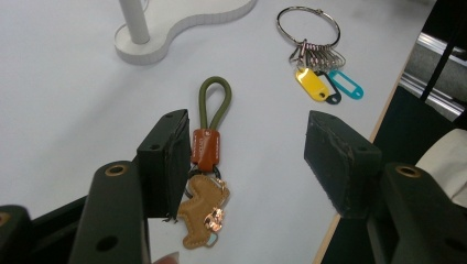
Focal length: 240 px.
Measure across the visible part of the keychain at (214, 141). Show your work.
Actual size ≈ 16.3 cm
Edge pixels: (196, 247), (225, 80)
Size in pixels = √((225 − 196)² + (247 − 80)²) = 169 px
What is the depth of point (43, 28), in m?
0.274
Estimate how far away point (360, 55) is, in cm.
31.8
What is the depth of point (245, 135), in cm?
24.3
